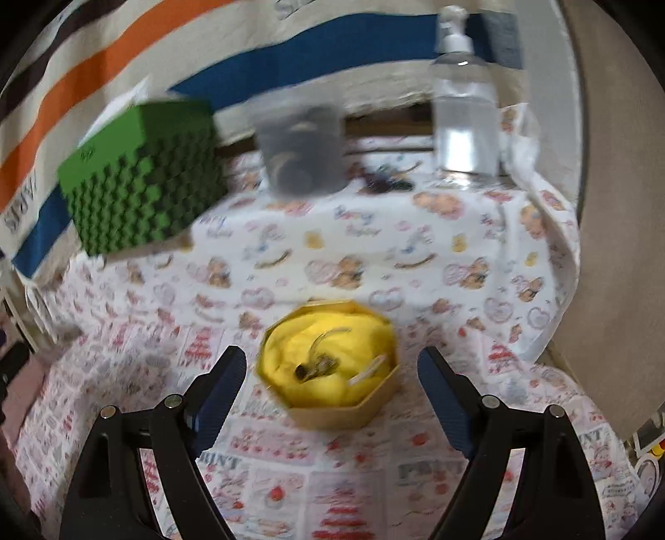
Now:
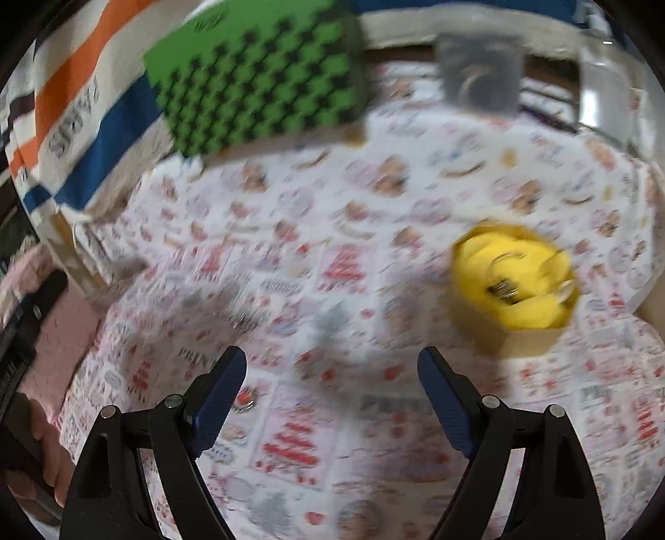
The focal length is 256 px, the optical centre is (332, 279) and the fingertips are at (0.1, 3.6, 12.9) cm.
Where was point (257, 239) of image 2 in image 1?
[148, 320]
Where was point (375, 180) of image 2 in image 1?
[207, 277]
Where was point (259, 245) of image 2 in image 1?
[149, 326]
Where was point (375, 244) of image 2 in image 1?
[224, 327]
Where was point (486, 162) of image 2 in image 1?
[292, 248]
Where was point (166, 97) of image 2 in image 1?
[72, 208]
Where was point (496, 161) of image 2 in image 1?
[301, 247]
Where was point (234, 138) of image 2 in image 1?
[112, 247]
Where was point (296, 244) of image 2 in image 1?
[172, 326]
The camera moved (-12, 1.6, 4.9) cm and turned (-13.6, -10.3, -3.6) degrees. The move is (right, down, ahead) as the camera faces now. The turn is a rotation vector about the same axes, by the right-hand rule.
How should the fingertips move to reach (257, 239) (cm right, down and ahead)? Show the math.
In image 1: (148, 320)
Lens distortion: too large to triangulate
Depth ≈ 29.6 cm
Right of the camera ≈ -9.1 cm
Down from the camera ≈ -4.9 cm
From the fingertips = (right, down, depth) - fingertips = (-9.1, -4.9, 29.6) - (0.1, 3.6, 12.9) = (-9.2, -8.5, 16.7) cm
Between the fingers? no
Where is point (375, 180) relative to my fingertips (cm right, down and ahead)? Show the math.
In image 1: (207, 277)
Lens distortion: too large to triangulate
Depth ≈ 20.8 cm
Right of the camera ≈ 3.7 cm
Down from the camera ≈ -8.7 cm
From the fingertips = (right, down, depth) - fingertips = (3.7, -8.7, 20.8) - (0.1, 3.6, 12.9) = (3.6, -12.3, 7.9) cm
Between the fingers? no
